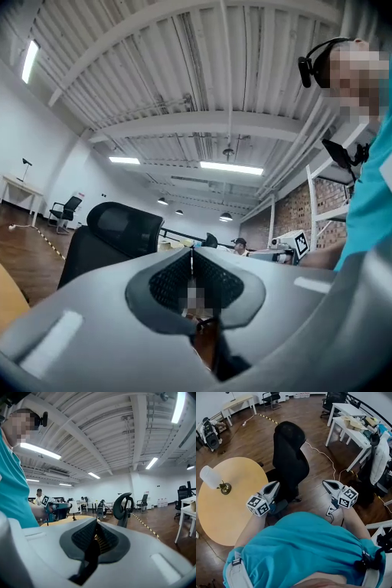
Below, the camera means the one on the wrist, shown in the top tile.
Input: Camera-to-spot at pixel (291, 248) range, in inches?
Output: about 11.5 in
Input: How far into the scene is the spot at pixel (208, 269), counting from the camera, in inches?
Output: about 3.0 in
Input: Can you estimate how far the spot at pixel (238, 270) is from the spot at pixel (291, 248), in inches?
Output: about 15.1 in
